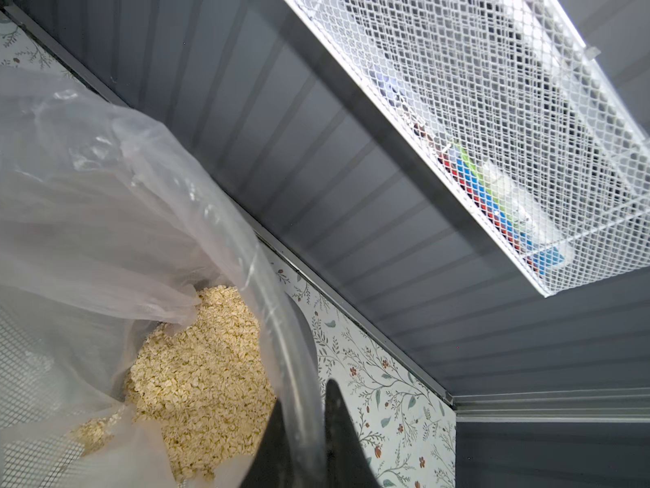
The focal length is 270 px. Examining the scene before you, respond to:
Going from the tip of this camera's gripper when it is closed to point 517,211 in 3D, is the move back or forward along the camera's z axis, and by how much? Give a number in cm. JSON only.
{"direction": "forward", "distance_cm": 17.5}

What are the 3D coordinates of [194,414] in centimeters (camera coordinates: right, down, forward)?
(-13.7, 16.5, 28.1)

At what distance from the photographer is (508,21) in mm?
227

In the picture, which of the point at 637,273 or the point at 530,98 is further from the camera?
the point at 637,273

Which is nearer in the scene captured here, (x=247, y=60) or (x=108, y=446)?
(x=108, y=446)

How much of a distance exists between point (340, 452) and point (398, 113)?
21.3 centimetres

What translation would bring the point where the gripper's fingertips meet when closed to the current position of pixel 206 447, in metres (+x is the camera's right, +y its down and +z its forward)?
(-0.115, 0.141, 0.176)

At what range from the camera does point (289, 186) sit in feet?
1.505

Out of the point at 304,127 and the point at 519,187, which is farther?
the point at 304,127

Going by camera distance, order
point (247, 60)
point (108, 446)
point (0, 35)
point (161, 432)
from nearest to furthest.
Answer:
point (108, 446), point (161, 432), point (247, 60), point (0, 35)

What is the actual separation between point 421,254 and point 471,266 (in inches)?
2.91

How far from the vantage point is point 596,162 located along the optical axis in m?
0.255

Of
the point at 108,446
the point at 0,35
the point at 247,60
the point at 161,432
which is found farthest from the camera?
the point at 0,35

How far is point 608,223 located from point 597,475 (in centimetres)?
47.4

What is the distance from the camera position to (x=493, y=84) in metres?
0.247

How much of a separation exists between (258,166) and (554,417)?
710mm

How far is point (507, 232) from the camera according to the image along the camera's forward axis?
0.267 meters

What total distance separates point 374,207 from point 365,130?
11.2 cm

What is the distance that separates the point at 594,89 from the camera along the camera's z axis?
9.55 inches

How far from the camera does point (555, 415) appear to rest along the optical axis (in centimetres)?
55.0

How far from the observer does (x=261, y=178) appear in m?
0.471

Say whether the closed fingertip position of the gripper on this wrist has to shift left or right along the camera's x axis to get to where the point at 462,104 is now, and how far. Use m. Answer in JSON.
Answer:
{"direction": "right", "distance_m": 0.130}

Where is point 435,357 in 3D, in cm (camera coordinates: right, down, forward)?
(24.1, 23.2, 61.5)

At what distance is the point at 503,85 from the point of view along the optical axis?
246mm

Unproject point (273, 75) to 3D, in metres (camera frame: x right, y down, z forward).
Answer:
(-0.068, -0.206, 0.352)

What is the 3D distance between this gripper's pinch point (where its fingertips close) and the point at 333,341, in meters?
0.456

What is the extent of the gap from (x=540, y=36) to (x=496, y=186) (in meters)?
0.115
